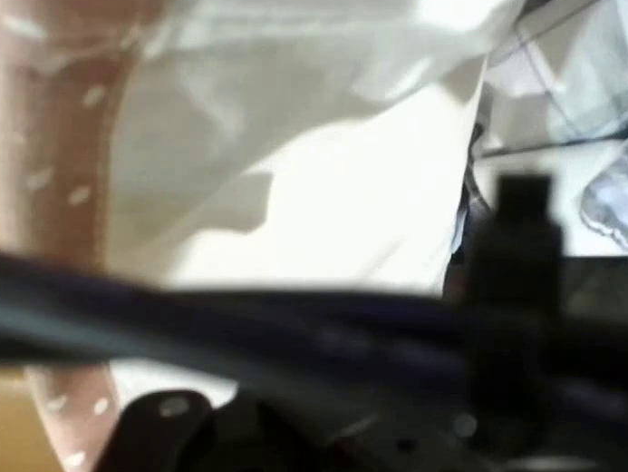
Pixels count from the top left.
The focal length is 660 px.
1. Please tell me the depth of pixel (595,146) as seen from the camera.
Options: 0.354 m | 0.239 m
0.239 m
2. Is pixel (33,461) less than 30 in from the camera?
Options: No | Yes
No
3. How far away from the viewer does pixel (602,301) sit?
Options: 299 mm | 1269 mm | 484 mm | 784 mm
299 mm
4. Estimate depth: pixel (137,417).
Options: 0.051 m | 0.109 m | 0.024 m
0.109 m
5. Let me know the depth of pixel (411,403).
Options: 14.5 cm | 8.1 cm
8.1 cm
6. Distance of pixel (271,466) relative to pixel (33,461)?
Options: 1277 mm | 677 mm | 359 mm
1277 mm
